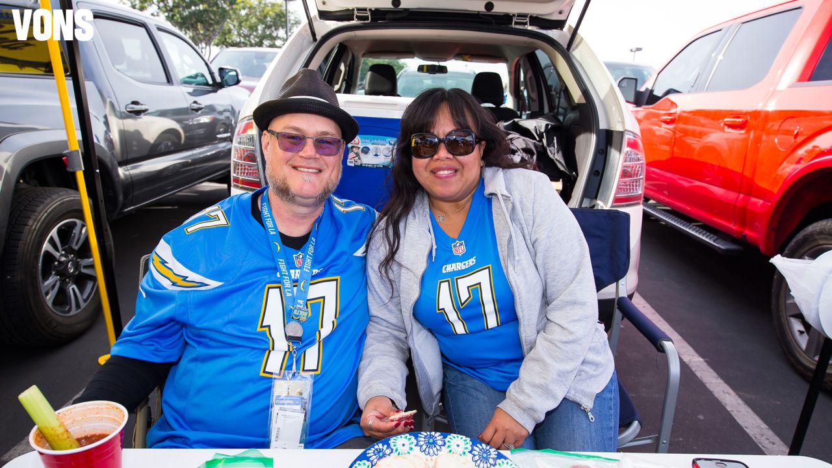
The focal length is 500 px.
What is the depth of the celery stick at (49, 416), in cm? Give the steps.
Edges: (24, 390), (67, 449)
Real size ≈ 11.4 cm
Size in pixels = sqrt((67 - 24)^2 + (449 - 390)^2) = 73 px
Distance = focal length * real size / size in pixels = 500 * 11.4 / 73 = 78.1 cm
